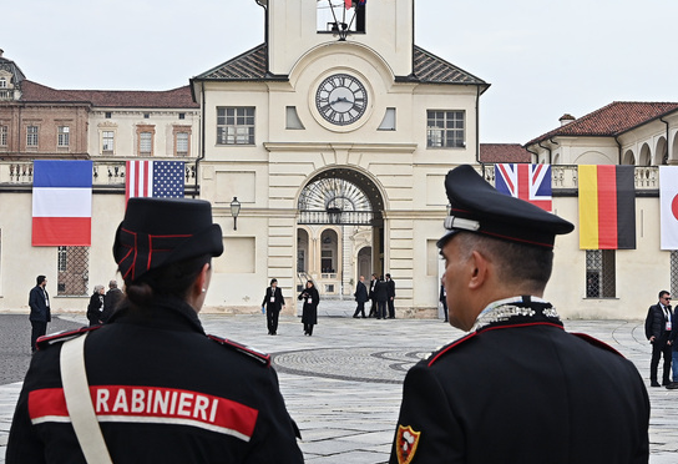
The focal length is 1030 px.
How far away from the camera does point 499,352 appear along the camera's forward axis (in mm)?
2416

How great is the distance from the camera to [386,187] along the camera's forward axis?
36.5 metres

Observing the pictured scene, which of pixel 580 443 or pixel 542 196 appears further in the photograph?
pixel 542 196

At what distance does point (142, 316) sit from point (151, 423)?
0.31 metres

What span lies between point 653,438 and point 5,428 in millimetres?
6689

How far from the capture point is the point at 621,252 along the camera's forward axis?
36.9 meters

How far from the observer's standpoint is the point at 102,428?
271 centimetres

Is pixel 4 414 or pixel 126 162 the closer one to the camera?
pixel 4 414

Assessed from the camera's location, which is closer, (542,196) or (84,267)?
(542,196)

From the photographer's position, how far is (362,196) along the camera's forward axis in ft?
134

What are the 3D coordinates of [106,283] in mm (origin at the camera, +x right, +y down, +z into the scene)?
(-8300, 1845, 36844)

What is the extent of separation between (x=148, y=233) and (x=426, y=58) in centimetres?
3565

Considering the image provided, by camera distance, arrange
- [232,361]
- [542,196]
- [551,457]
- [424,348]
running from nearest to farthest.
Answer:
1. [551,457]
2. [232,361]
3. [424,348]
4. [542,196]

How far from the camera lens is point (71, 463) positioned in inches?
108

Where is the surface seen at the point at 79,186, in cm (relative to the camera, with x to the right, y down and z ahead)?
(-912, -159, 3604)

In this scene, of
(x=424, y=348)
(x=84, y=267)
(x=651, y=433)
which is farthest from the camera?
(x=84, y=267)

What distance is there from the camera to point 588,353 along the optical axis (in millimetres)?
2542

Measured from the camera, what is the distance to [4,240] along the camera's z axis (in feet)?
118

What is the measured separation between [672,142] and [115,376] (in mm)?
51458

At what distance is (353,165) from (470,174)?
112 ft

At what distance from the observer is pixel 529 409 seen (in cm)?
236

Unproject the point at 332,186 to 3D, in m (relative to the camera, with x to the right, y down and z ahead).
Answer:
(-0.27, -1.76, 39.90)

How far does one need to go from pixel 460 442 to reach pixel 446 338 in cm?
2412
